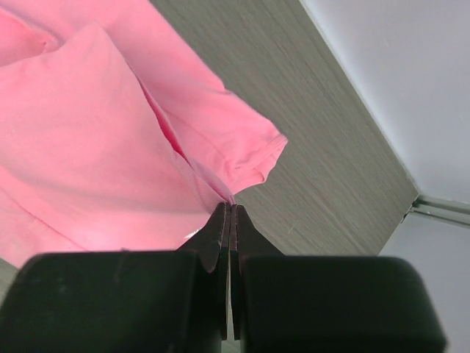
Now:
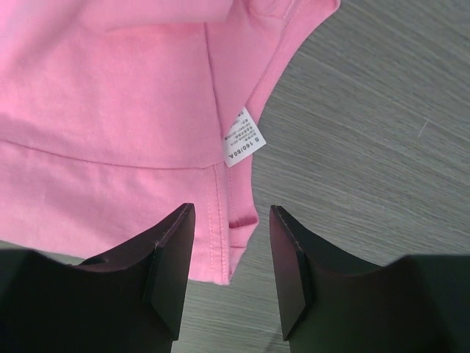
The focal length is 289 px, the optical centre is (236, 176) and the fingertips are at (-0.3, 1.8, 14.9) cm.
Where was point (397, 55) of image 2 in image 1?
[283, 186]
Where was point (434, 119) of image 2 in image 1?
[297, 226]
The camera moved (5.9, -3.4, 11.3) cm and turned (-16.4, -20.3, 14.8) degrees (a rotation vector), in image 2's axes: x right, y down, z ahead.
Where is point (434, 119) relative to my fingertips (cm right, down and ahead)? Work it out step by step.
In image 1: (297, 226)
Lens distortion: small, but the point shifts too little to triangulate reliably
Depth by eye ≈ 21.4 cm
Right of the camera ≈ 14.9 cm
Down from the camera ≈ -4.3 cm
Offset = (right, down, depth) - fingertips = (14.9, -4.3, 21.4) - (-0.3, 1.8, 14.9) = (15.2, -6.1, 6.5) cm
Would the fingertips close on that exact spot? no
